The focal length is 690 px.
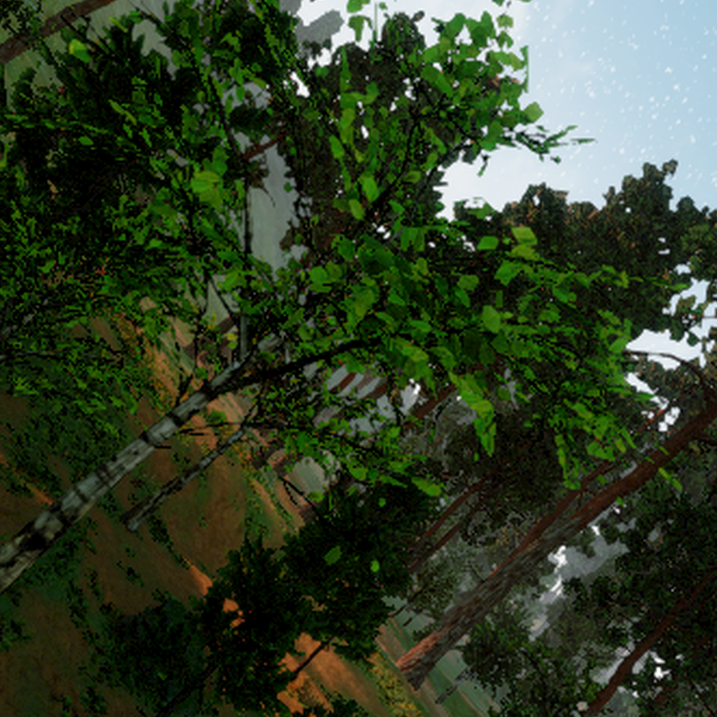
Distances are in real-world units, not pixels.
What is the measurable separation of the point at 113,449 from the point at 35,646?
13.4 meters

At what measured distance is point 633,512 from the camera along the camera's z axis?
2284 inches

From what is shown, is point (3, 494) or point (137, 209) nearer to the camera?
point (3, 494)

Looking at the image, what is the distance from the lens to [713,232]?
39681 mm

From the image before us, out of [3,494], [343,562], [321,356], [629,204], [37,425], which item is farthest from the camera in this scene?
[629,204]

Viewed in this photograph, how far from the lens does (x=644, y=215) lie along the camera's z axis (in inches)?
1944

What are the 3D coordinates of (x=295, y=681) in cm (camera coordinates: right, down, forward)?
(-234, 1250, 2615)

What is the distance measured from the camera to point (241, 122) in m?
21.3

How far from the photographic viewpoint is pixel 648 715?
3931 cm

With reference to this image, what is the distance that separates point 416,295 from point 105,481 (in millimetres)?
7276

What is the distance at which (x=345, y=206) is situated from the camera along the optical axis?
11.1m

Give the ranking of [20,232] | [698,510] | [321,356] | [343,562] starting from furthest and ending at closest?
[698,510], [343,562], [20,232], [321,356]

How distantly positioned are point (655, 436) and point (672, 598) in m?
21.5

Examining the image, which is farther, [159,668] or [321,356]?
[159,668]

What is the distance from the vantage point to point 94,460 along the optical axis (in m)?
25.1

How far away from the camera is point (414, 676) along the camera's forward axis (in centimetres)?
3749

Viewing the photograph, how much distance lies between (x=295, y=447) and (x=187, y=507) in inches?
768

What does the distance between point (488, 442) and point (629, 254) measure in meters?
45.5

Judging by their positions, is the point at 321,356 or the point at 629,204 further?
the point at 629,204

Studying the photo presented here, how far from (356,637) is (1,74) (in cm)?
1920

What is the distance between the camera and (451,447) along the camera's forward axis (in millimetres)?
48860

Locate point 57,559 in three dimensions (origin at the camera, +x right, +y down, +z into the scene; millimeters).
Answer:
(-6901, 4730, 16367)

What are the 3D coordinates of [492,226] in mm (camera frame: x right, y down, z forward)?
(8402, -7955, 42630)
